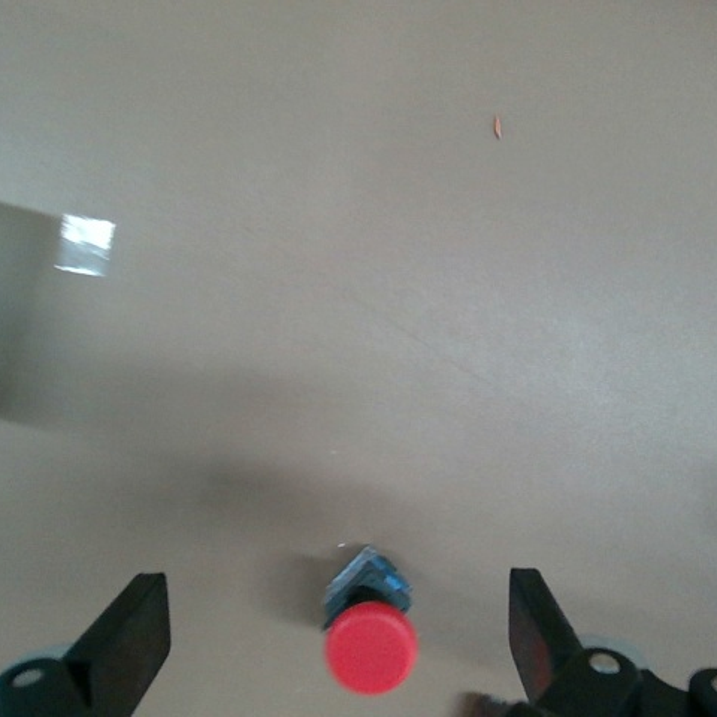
- I want to touch the red button. How should I move, in my own frame (m)? Roughly is fine.
- 0.01 meters right / 0.06 meters down / 0.07 meters forward
